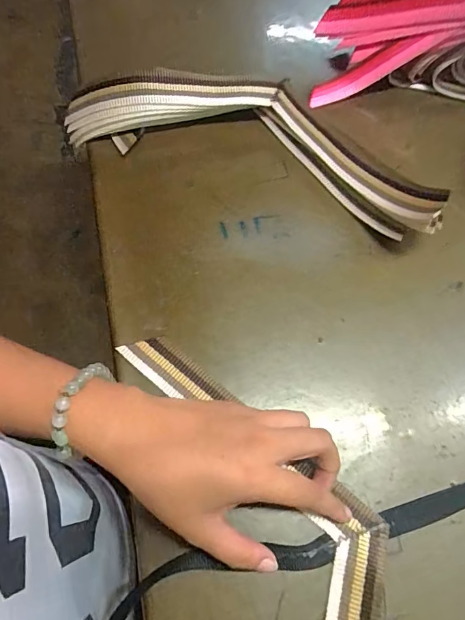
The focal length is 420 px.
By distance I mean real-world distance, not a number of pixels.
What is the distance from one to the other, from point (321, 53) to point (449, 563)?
457mm

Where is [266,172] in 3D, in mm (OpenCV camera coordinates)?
(31, -127, 385)

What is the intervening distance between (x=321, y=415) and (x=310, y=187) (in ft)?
0.666

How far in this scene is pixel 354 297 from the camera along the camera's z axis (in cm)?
34.0

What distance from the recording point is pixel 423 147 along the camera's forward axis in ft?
1.332

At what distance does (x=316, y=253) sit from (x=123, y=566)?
0.952 feet

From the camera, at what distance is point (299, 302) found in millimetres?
334

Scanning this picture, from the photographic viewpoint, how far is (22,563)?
17.8 centimetres

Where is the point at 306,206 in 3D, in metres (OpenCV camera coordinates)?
(0.066, -0.092, 0.371)

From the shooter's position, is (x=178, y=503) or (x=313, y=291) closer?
(x=178, y=503)

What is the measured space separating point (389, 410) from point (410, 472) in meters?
0.043

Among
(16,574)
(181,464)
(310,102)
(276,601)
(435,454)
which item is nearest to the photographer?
(16,574)

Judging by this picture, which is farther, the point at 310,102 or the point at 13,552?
the point at 310,102

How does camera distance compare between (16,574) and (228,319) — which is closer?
(16,574)

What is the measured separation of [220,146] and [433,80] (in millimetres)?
231

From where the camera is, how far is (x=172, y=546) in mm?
267

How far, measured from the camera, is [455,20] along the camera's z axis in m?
0.368

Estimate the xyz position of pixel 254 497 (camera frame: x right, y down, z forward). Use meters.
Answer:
(0.012, 0.106, 0.235)

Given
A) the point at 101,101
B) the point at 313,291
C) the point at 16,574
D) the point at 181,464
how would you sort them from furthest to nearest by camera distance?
1. the point at 101,101
2. the point at 313,291
3. the point at 181,464
4. the point at 16,574

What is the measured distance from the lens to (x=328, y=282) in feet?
1.125

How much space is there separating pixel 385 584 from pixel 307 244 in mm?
250

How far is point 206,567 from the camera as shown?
0.851 feet

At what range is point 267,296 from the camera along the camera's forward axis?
33.8cm
